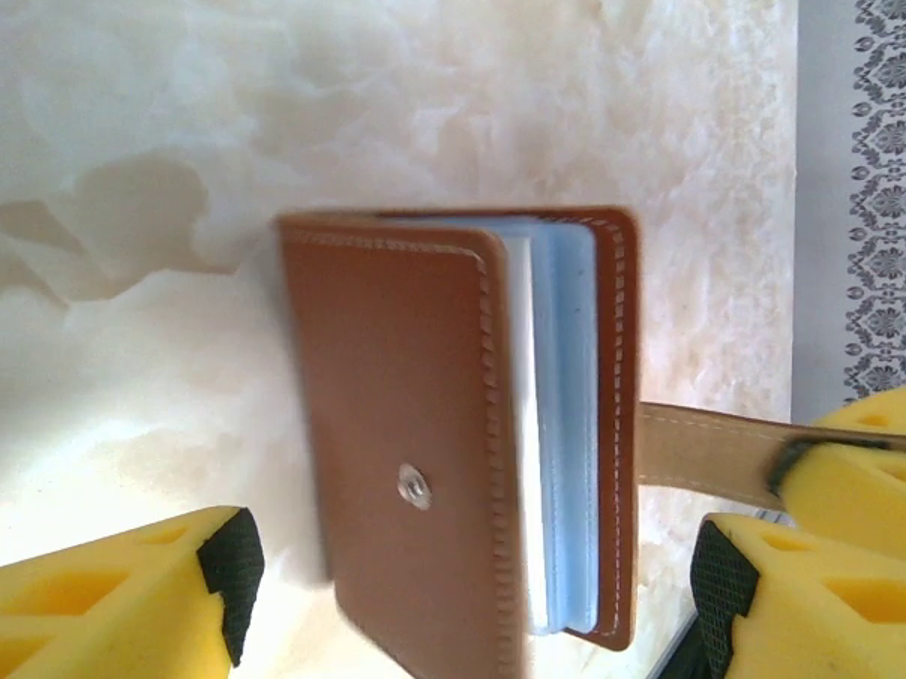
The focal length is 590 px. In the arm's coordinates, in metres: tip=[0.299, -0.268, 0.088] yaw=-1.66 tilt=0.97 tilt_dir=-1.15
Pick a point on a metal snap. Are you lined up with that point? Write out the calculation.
Metal snap: pixel (411, 484)
Going straight down, the gripper lands at: (231, 459)
Error right in the image ≈ 0.013 m
Error up in the image ≈ 0.000 m
Image right, in the arm's axes = (cos(yaw), sin(yaw)) = (cos(-1.66), sin(-1.66)) = (-0.089, -0.996)
Image up, in the arm's axes = (-sin(yaw), cos(yaw)) = (0.996, -0.089)
Move = error right × image right + error up × image up = 0.013 × (-0.089, -0.996) + 0.000 × (0.996, -0.089) = (-0.001, -0.013) m
Target = tip + move = (0.299, -0.268) + (-0.001, -0.013) = (0.298, -0.281) m
Length of the move = √((-0.001)² + (-0.013)²) = 0.013 m
Lined up (within 0.02 m)? 0.013 < 0.02, so yes
